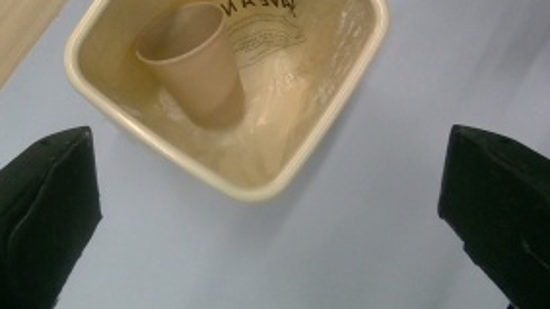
Question: Please estimate the real-world length of the cup at x=205, y=96, taking its longest visible dimension. Roughly is fine.
Answer: 10 cm.

Question: how far away is the cup at x=205, y=96 from the camera in this shot
Roughly is fine.
Answer: 35 cm.

Question: How broad is the cup at x=205, y=96? Roughly is fine.
Answer: 6 cm.

